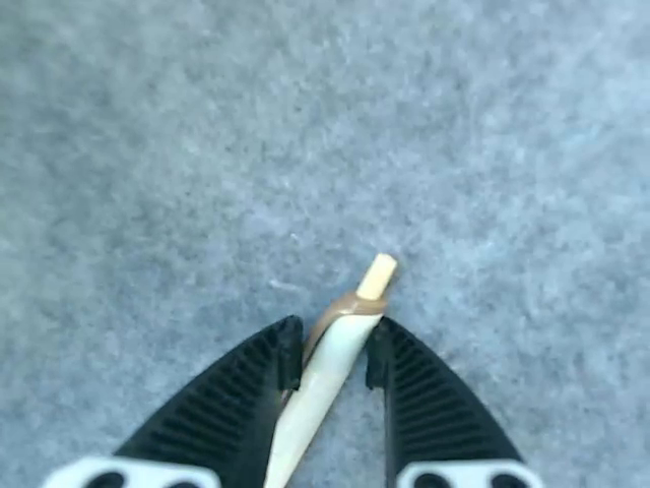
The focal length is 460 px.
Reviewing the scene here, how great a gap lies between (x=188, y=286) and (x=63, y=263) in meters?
0.04

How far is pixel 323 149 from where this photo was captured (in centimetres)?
11.0

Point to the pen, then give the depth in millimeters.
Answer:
[335,360], 115 millimeters

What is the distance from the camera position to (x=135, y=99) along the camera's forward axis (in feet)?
0.38

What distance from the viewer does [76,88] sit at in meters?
0.12

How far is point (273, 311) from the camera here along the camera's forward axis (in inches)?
4.88

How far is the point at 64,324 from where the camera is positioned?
0.14 metres

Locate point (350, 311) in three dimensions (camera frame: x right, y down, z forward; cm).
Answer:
(0.3, 1.7, 11.4)

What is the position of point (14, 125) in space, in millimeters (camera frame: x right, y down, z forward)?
(-87, -32, 123)

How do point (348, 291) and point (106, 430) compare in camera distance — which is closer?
point (348, 291)

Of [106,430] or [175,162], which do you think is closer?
[175,162]

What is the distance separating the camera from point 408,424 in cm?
8.8

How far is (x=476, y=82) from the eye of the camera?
0.10 metres

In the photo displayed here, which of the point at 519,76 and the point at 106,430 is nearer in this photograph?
the point at 519,76

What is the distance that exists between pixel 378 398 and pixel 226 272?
0.05m

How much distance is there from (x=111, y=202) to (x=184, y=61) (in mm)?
43

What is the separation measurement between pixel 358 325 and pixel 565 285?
0.165 feet

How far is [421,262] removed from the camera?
0.373ft
